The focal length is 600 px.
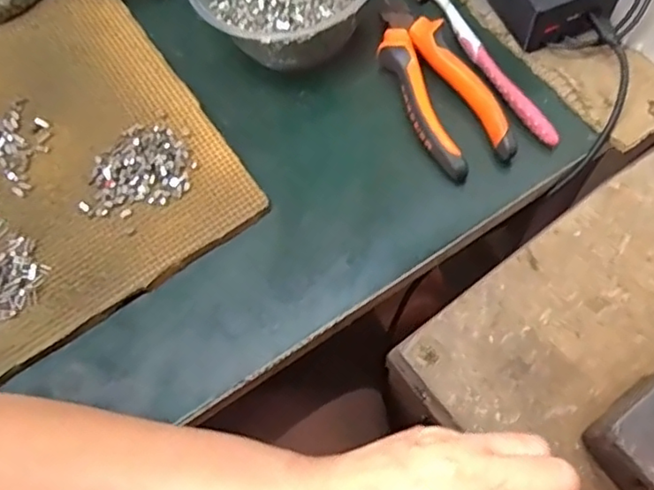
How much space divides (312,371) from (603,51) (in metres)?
0.416

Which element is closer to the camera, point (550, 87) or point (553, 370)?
point (553, 370)

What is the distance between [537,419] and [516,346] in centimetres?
4.4

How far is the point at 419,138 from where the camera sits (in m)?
0.401

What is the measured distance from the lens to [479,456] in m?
0.243

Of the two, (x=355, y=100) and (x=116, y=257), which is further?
(x=355, y=100)

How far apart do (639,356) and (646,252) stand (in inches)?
2.75

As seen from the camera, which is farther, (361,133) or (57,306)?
(361,133)

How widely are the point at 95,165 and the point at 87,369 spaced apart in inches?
5.41

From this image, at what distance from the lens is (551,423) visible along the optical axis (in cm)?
35.4

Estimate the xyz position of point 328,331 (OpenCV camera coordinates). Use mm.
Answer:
(1, 53, 371)

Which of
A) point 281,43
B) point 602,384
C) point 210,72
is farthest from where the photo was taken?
point 210,72

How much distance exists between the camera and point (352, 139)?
1.381 ft

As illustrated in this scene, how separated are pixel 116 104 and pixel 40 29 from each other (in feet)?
0.360

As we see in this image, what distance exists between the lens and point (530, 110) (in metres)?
0.396

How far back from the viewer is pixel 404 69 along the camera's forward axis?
40.5 centimetres

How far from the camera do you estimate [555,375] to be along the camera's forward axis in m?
0.363

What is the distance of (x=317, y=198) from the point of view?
405mm

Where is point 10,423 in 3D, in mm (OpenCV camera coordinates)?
(-142, 80, 277)

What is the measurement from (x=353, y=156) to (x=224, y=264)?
0.114 meters

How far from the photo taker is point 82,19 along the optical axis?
0.471 metres

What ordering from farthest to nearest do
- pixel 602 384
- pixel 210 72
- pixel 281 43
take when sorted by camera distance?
pixel 210 72
pixel 281 43
pixel 602 384

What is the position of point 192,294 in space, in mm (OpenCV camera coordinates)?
(-86, 31, 388)
